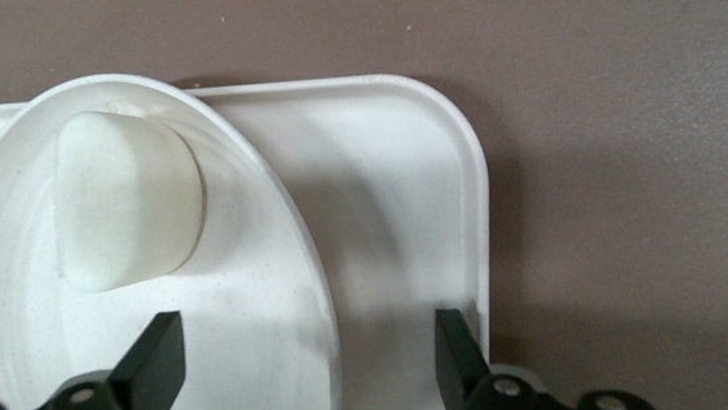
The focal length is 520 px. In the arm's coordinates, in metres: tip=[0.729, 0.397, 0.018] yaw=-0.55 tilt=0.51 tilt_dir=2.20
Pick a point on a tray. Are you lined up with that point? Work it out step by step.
Tray: at (375, 157)
Going straight down, the gripper lands at: (316, 322)
Error right in the image ≈ 0.021 m
Error up in the image ≈ 0.054 m
Image right, in the arm's axes = (cos(yaw), sin(yaw)) = (cos(-0.55), sin(-0.55)) = (0.853, -0.523)
Image up, in the arm's axes = (-sin(yaw), cos(yaw)) = (0.523, 0.853)
Move = error right · image right + error up · image up = 0.021 · (0.853, -0.523) + 0.054 · (0.523, 0.853) = (0.046, 0.035) m
Goal = tip + move = (0.729, 0.397) + (0.046, 0.035) = (0.775, 0.432) m
Length of the move = √(0.046² + 0.035²) = 0.058 m
Lined up (within 0.02 m)? 0.058 ≥ 0.02, so no
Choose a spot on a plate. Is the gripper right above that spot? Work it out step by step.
Plate: at (252, 297)
Going straight down, the gripper lands at: (316, 322)
Error right in the image ≈ -0.025 m
Error up in the image ≈ 0.007 m
Image right, in the arm's axes = (cos(yaw), sin(yaw)) = (cos(-0.55), sin(-0.55)) = (0.853, -0.523)
Image up, in the arm's axes = (-sin(yaw), cos(yaw)) = (0.523, 0.853)
Move = error right · image right + error up · image up = -0.025 · (0.853, -0.523) + 0.007 · (0.523, 0.853) = (-0.018, 0.019) m
Goal = tip + move = (0.729, 0.397) + (-0.018, 0.019) = (0.711, 0.416) m
Length of the move = √((-0.018)² + 0.019²) = 0.026 m
Lined up (within 0.02 m)? 0.026 ≥ 0.02, so no
